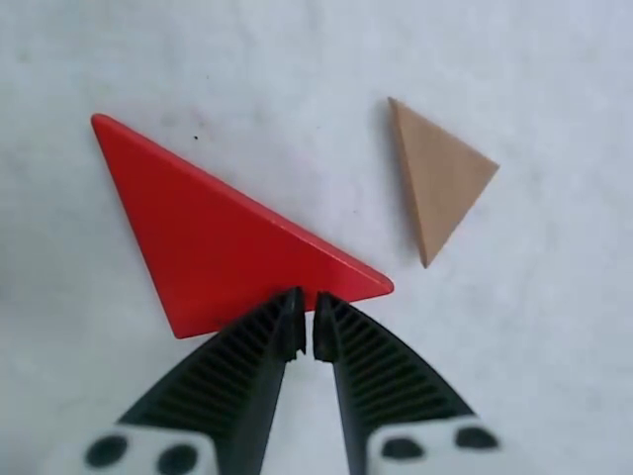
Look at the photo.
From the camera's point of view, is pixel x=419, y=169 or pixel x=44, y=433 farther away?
Pixel x=44, y=433
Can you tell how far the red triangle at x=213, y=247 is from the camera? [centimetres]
12 centimetres
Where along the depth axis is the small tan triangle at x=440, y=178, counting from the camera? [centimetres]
12 centimetres
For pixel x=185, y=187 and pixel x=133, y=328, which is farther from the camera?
Pixel x=133, y=328
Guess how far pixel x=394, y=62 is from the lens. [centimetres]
12 centimetres
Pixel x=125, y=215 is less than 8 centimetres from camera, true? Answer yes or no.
No
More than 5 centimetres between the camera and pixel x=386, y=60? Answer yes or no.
Yes
